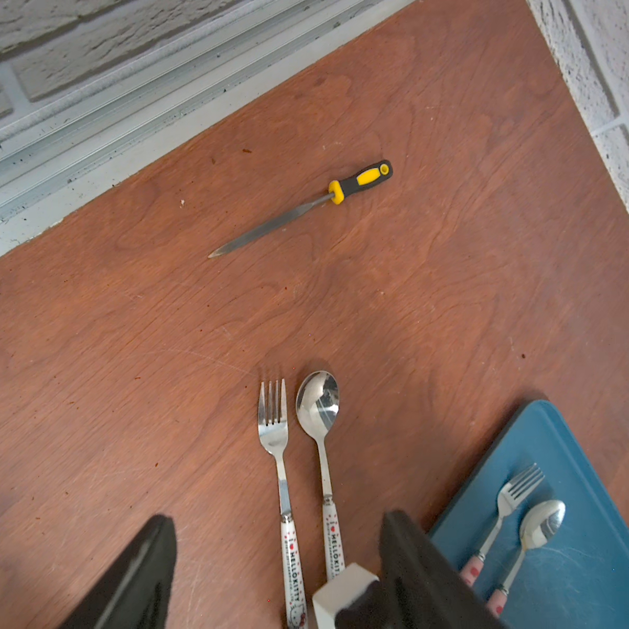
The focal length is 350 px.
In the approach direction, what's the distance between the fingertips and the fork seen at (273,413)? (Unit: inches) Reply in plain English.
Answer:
The approach-axis offset between the TCP and the fork seen at (273,413) is 5.9in.
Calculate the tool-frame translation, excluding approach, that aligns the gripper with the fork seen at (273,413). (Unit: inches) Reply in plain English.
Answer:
In the tool frame, pointing the fingers straight at the fork seen at (273,413) calls for a shift of 0.3in to the left and 3.7in down.
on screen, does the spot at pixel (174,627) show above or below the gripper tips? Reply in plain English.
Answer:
The spot at pixel (174,627) appears below the gripper tips in the photo.
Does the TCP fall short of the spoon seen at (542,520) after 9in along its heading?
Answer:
No.
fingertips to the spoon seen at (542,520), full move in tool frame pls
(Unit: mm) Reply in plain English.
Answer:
The hand-frame displacement from the fingertips to the spoon seen at (542,520) is 248mm to the right, 221mm down and 156mm forward.
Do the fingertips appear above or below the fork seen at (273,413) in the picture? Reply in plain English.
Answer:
The fingertips appear below the fork seen at (273,413) in the picture.
